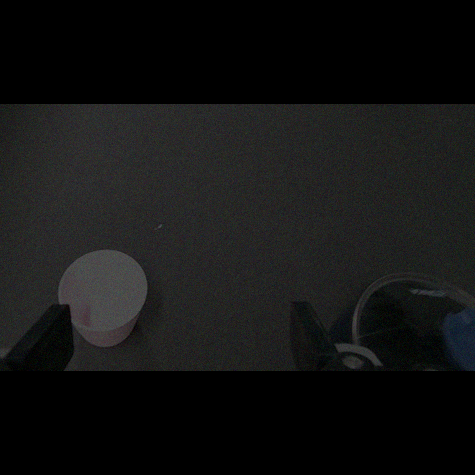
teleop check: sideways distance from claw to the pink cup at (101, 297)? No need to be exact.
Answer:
Should be 101 millimetres left.
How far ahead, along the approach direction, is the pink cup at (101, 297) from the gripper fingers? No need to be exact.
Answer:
Something like 227 millimetres.
